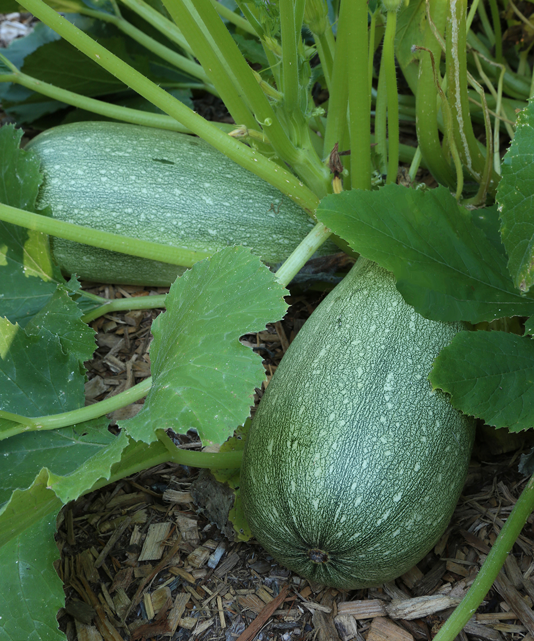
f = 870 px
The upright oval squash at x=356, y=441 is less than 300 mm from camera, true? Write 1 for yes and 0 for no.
0
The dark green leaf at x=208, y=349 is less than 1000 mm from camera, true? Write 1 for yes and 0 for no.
1
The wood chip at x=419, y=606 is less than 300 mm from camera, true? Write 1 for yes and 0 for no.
0
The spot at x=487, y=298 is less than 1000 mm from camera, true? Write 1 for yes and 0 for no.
1
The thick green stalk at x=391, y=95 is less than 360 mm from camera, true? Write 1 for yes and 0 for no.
0
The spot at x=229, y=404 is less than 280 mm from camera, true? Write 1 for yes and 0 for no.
0
